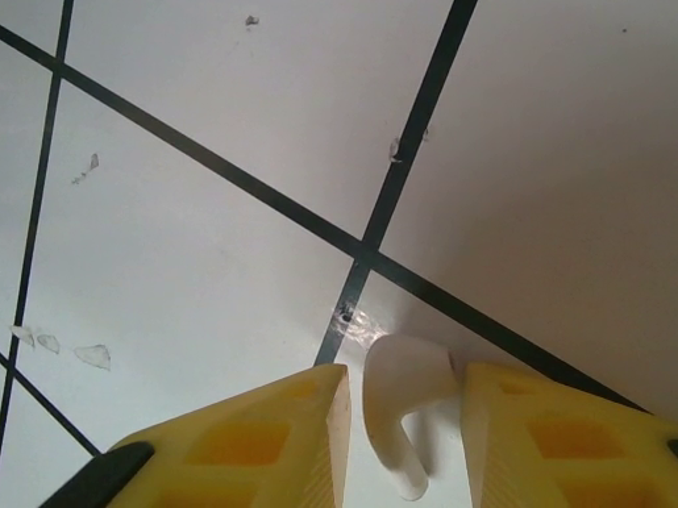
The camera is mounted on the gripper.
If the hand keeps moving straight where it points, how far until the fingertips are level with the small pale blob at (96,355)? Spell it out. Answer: four centimetres
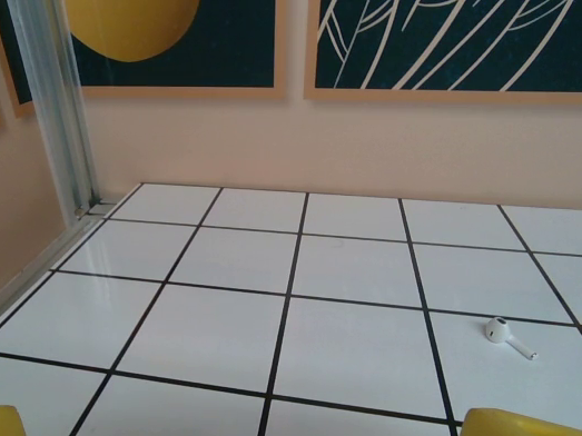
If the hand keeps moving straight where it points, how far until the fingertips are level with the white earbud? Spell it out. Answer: seventeen centimetres
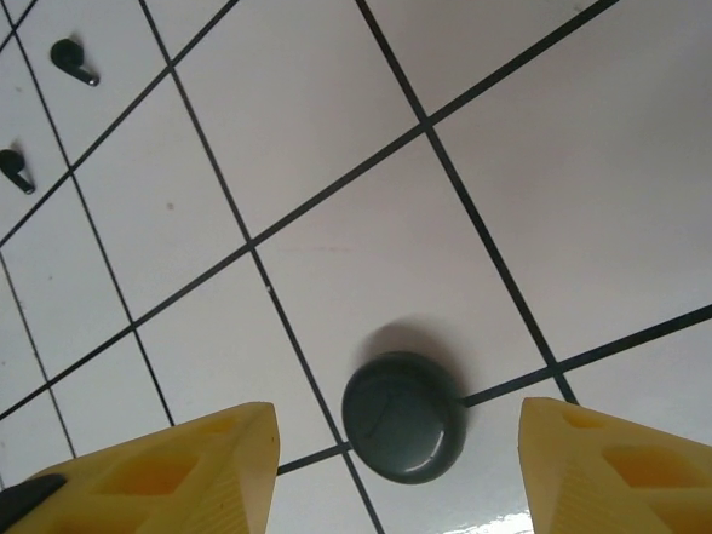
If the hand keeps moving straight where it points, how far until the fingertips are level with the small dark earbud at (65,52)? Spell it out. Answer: twenty-one centimetres
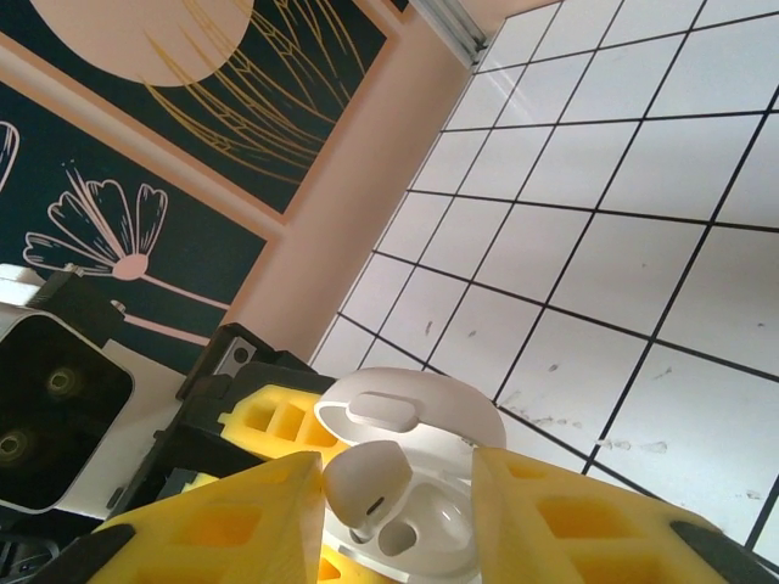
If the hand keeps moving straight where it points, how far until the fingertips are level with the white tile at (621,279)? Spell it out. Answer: twenty-nine centimetres
